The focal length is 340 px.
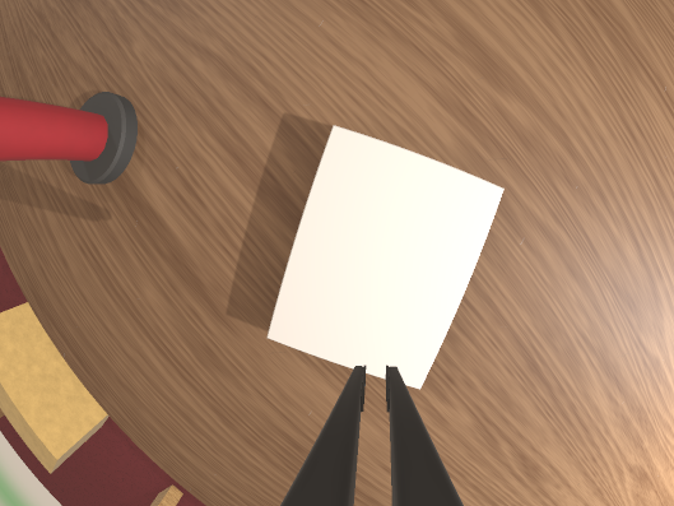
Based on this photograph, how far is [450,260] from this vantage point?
223 millimetres

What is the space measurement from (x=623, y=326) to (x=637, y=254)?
72 millimetres

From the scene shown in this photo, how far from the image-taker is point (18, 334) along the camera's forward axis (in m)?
1.250

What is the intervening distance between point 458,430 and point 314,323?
17.5 centimetres

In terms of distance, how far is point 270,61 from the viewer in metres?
0.239

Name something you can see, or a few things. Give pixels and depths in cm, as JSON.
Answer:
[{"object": "box", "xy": [381, 256], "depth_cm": 22.9}]

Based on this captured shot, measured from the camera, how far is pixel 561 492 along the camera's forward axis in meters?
0.272

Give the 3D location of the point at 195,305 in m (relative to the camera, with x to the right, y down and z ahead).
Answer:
(-0.128, 0.046, 0.283)

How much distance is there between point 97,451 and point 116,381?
2326 mm

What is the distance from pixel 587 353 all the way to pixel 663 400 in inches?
6.93

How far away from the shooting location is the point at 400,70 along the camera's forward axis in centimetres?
22.8

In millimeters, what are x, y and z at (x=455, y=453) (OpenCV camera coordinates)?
(113, 198, 276)

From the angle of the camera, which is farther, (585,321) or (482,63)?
(585,321)

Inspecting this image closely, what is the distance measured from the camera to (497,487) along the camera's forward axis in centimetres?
27.9

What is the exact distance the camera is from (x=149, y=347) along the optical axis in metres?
0.299

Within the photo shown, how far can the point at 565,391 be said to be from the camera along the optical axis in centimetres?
25.1
